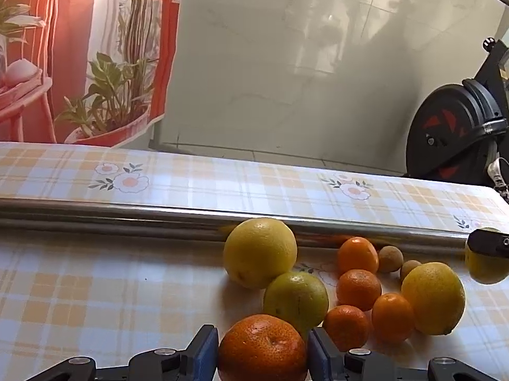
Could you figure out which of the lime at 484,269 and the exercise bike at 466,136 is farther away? That's the exercise bike.
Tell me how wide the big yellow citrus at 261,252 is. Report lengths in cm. Looks like 5.7 cm.
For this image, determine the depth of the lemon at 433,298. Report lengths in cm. It's about 29.1 cm away.
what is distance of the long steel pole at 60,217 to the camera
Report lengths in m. Estimated at 0.302 m.
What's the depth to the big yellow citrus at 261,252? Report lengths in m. It's roughly 0.286 m from the lens.
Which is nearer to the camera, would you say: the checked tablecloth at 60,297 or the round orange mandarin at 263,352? Going with the round orange mandarin.
